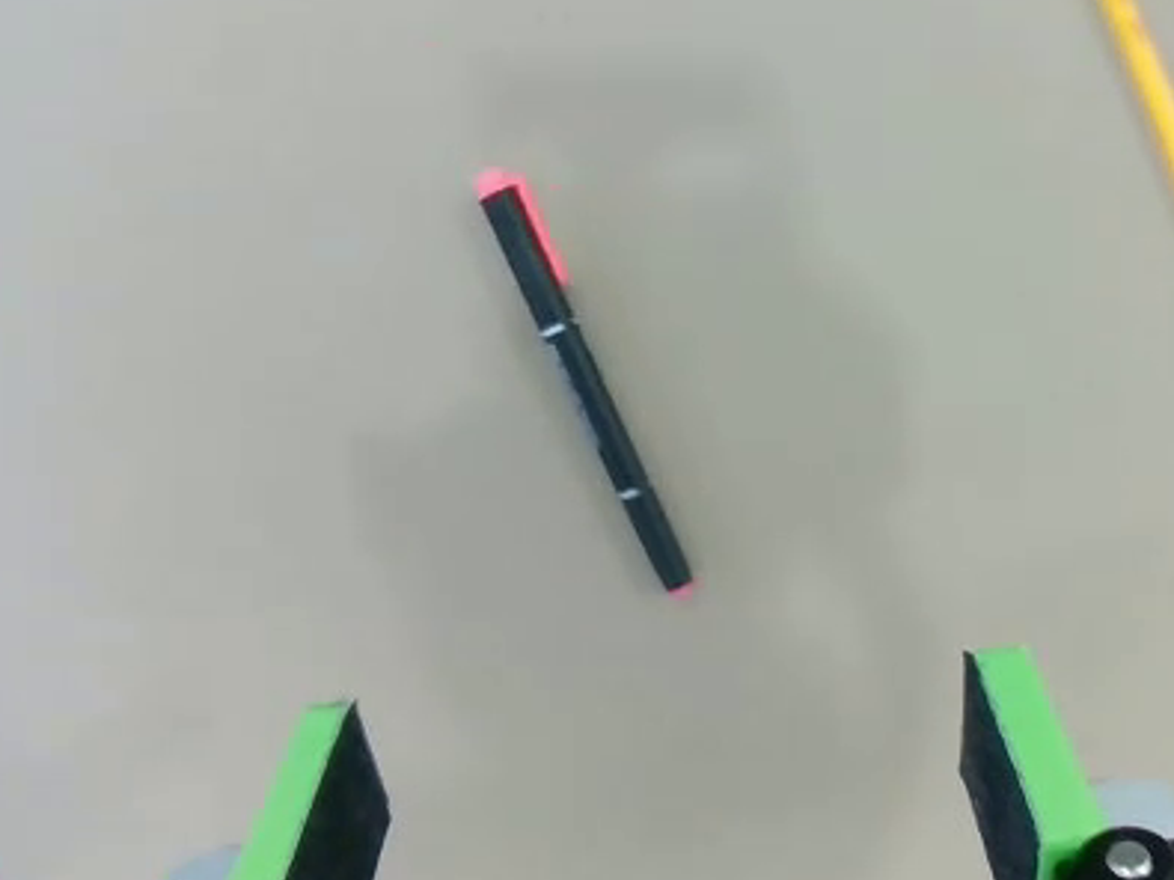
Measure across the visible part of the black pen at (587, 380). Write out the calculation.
True span: about 13.7 cm
Edge pixels: (493, 172), (685, 594)
Apparent span = sqrt((685 - 493)^2 + (594 - 172)^2) = 464 px
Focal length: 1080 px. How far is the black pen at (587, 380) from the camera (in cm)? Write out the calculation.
Depth = focal length * true span / apparent span = 1080 * 13.7 / 464 = 31.9 cm
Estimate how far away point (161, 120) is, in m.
0.31
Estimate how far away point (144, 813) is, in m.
0.35
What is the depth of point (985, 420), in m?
0.32
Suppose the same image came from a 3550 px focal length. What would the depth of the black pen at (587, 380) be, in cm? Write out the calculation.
Depth = focal length * true span / apparent span = 3550 * 13.7 / 464 = 104.8 cm
